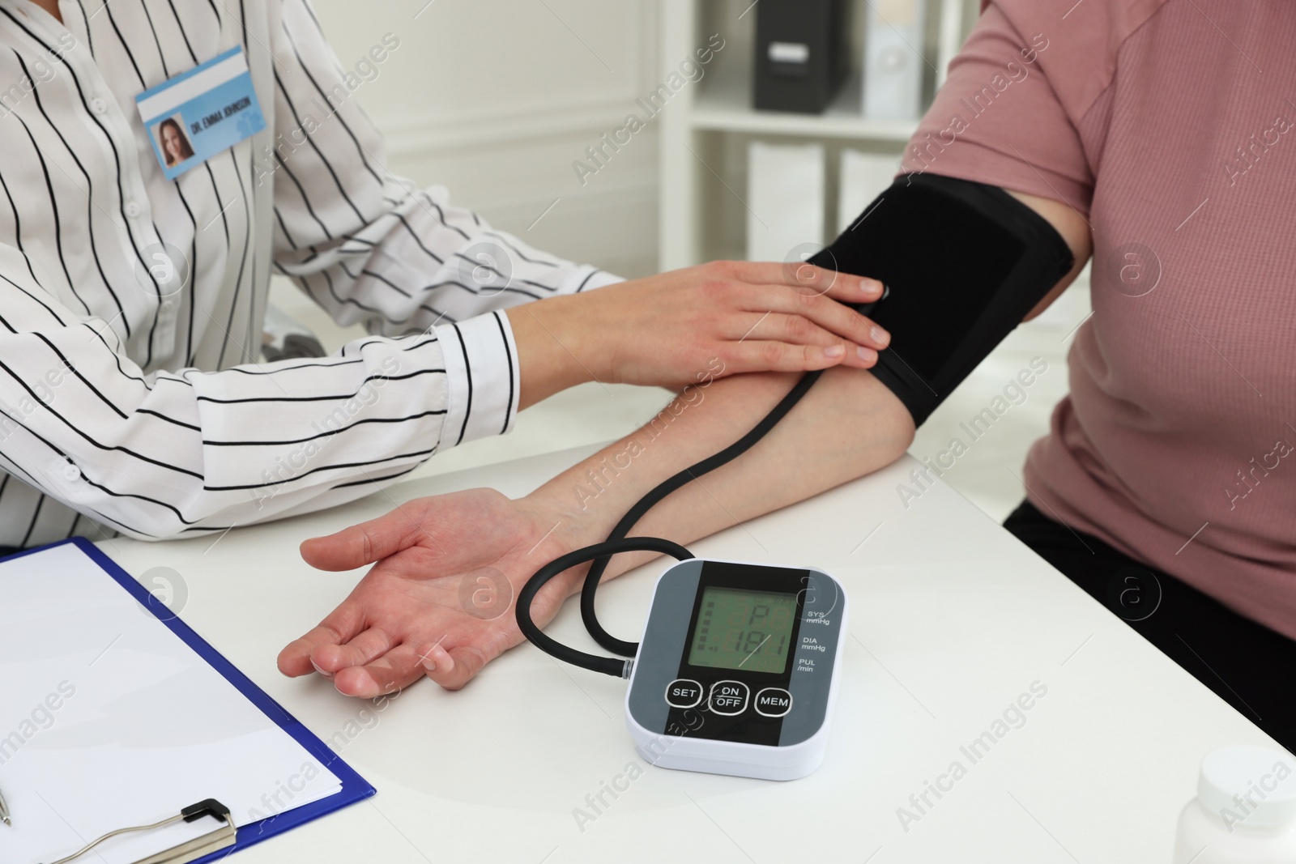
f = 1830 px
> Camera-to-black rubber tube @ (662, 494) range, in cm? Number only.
108.2
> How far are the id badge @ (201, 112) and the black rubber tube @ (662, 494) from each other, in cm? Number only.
43.0
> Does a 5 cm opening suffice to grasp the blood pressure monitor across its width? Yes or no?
No
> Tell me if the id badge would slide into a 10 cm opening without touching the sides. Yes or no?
Yes
